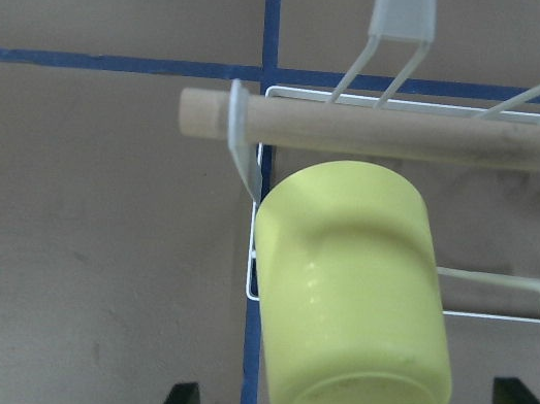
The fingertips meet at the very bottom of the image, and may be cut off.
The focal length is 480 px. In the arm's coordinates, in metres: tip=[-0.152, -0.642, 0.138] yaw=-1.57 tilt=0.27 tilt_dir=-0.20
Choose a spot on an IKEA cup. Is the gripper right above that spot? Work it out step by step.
IKEA cup: at (351, 300)
Where the gripper would land: (343, 391)
Offset right in the image ≈ 0.002 m
Offset up in the image ≈ 0.030 m
Image right, in the arm's axes = (cos(yaw), sin(yaw)) = (cos(-1.57), sin(-1.57)) = (0.001, -1.000)
Image up, in the arm's axes = (-sin(yaw), cos(yaw)) = (1.000, 0.001)
Move = offset right × image right + offset up × image up = 0.002 × (0.001, -1.000) + 0.030 × (1.000, 0.001) = (0.030, -0.002) m
New position = tip + move = (-0.152, -0.642) + (0.030, -0.002) = (-0.122, -0.644) m
Length of the move = √(0.030² + (-0.002)²) = 0.030 m
Lined up (within 0.02 m)? 0.030 ≥ 0.02, so no
